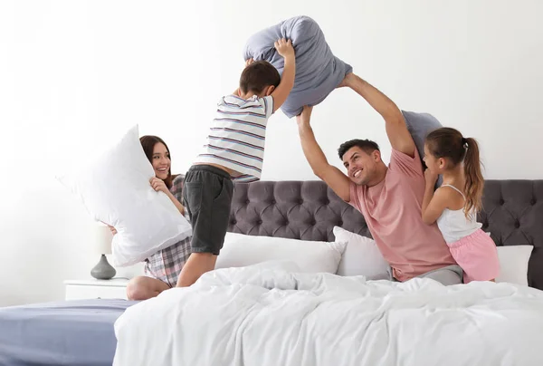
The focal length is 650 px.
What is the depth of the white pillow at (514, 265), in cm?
309.4
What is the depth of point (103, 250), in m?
4.137
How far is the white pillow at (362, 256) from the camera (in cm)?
330.7
